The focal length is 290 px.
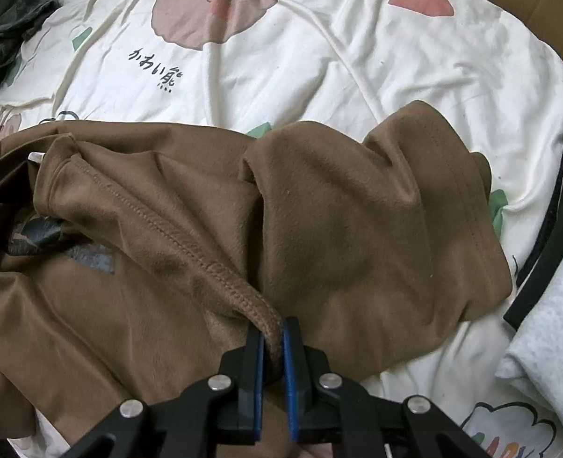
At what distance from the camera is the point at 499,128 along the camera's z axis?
0.581ft

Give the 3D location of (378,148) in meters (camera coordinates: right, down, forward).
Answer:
(0.055, -0.046, 0.152)

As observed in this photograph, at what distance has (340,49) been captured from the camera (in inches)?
8.10

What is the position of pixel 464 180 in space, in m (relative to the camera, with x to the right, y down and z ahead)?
(0.108, -0.030, 0.144)

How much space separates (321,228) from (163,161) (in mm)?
102

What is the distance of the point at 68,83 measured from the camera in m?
0.26

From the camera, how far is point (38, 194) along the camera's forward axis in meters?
0.16

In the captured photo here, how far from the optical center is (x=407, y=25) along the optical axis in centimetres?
20.4

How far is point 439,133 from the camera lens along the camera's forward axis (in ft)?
0.47

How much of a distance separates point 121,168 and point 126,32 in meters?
0.25

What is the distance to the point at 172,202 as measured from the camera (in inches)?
5.51

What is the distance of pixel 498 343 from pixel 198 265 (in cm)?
20.2

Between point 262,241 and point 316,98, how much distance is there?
0.421ft

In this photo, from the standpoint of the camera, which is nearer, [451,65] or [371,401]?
[371,401]

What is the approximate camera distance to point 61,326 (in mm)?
186

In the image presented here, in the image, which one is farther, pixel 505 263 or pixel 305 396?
pixel 505 263

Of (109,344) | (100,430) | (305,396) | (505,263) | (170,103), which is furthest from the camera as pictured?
(170,103)
